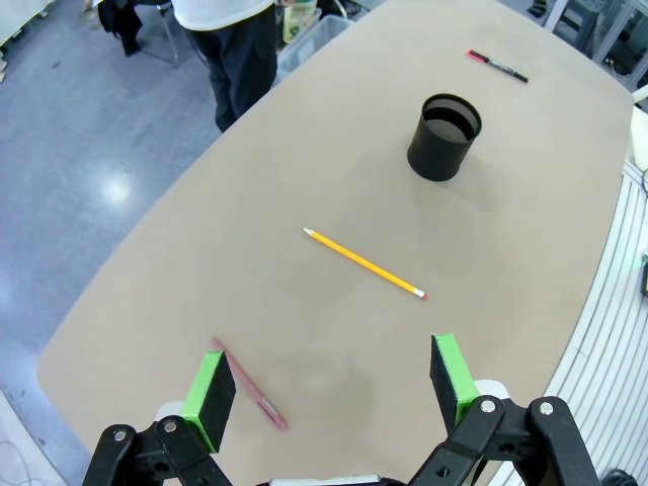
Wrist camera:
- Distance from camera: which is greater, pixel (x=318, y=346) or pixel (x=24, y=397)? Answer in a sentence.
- My answer is pixel (x=24, y=397).
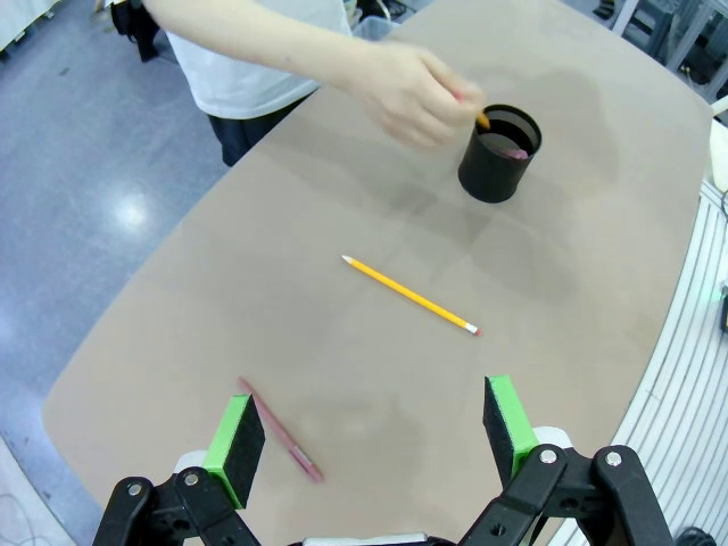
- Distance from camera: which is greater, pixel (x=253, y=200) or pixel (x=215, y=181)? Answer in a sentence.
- My answer is pixel (x=215, y=181).
